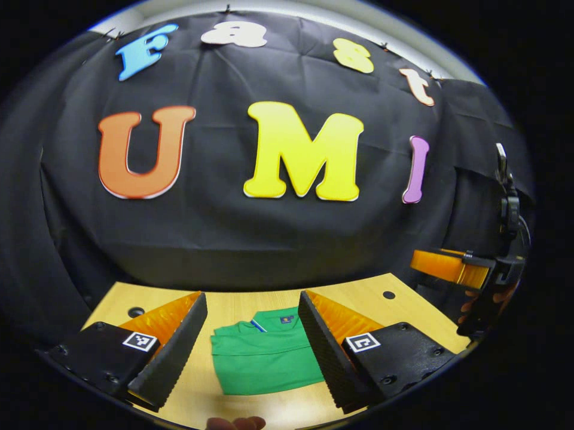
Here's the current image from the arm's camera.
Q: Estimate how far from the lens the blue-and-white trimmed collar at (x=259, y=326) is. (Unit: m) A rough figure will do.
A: around 0.38 m
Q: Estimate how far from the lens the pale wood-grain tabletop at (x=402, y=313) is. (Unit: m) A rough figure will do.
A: around 0.43 m
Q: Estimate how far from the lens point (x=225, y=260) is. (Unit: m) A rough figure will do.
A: around 0.49 m
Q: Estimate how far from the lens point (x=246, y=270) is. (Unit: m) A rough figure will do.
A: around 0.51 m
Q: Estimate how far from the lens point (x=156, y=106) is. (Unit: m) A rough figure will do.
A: around 0.34 m
